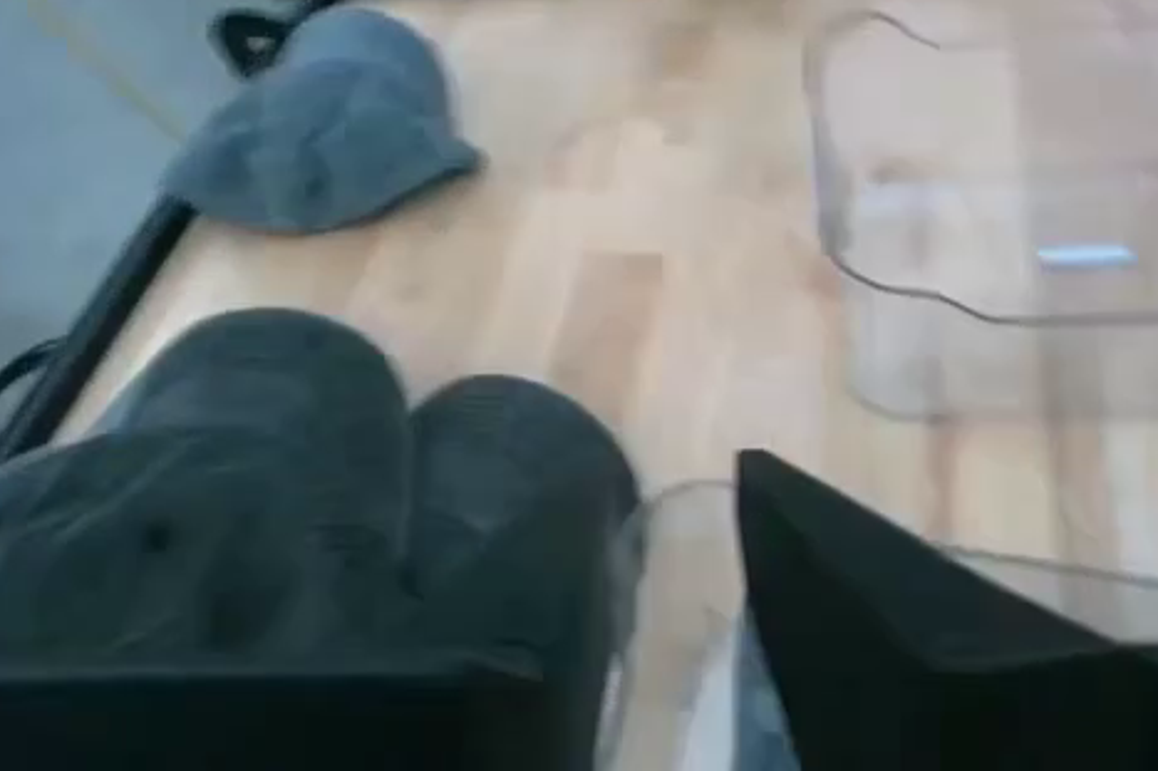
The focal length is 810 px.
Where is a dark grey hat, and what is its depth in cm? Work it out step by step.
Location: (331, 140)
Opposite edges: (171, 195), (441, 71)
Size in pixels = sqrt((441 - 171)**2 + (195 - 71)**2) = 297 px
Real size ~ 20.3 cm
Depth = focal length * real size / size in pixels = 810 * 20.3 / 297 = 55.4 cm
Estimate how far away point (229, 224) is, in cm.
56.5
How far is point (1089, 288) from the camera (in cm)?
38.7
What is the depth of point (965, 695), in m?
0.051
